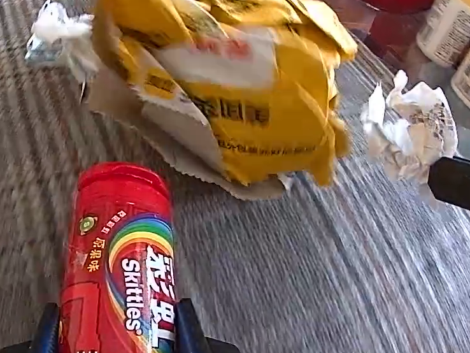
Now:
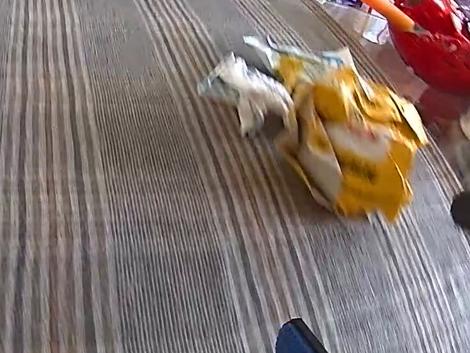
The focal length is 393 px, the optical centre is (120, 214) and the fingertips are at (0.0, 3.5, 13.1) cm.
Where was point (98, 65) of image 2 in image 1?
out of view
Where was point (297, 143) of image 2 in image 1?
[130, 93]
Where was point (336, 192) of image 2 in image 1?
[217, 154]
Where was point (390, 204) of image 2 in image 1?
[313, 154]
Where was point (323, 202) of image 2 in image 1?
[203, 176]
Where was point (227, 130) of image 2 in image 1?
[59, 104]
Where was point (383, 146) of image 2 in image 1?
[261, 59]
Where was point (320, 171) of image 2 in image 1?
[178, 127]
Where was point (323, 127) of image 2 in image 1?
[153, 55]
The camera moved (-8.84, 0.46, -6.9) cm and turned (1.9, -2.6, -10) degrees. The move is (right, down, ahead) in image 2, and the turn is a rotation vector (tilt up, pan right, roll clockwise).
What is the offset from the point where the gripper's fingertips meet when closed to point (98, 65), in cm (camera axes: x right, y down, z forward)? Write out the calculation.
Match in image 1: out of view, so can't triangulate
Estimated depth ≈ 28.9 cm
Right of the camera ≈ -1.7 cm
Down from the camera ≈ -11.6 cm
From the fingertips = (right, down, depth) - fingertips = (-1.7, -11.6, 28.9) - (0.0, 3.5, 13.1) = (-1.7, -15.1, 15.8) cm
If I closed now, would that point be between the fingertips? no
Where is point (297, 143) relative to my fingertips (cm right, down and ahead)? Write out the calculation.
Match in image 1: (130, 93)
Lens distortion: too large to triangulate
Estimated depth ≈ 21.9 cm
Right of the camera ≈ 10.8 cm
Down from the camera ≈ -4.3 cm
From the fingertips = (right, down, depth) - fingertips = (10.8, -4.3, 21.9) - (0.0, 3.5, 13.1) = (10.8, -7.8, 8.8) cm
If I closed now, would that point be between the fingertips? no
